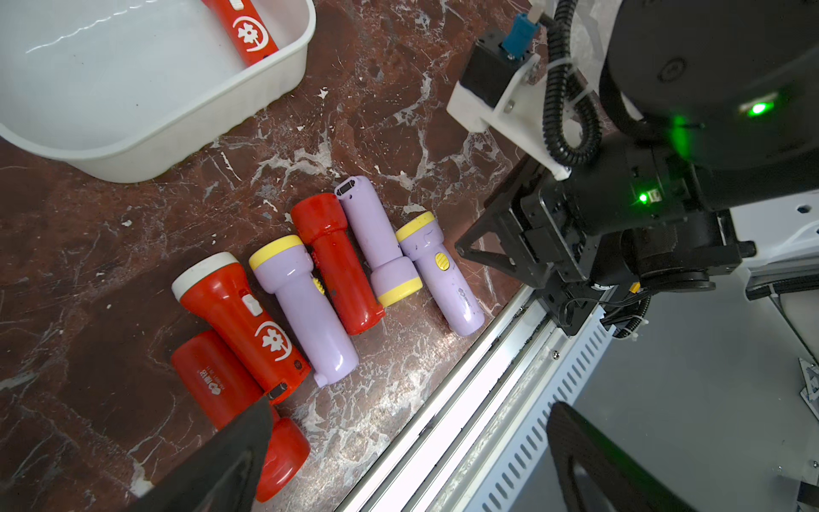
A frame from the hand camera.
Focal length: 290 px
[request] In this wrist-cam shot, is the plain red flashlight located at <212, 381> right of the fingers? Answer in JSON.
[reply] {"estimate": false}
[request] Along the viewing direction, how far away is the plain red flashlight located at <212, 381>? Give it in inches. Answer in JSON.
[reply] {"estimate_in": 8.1}
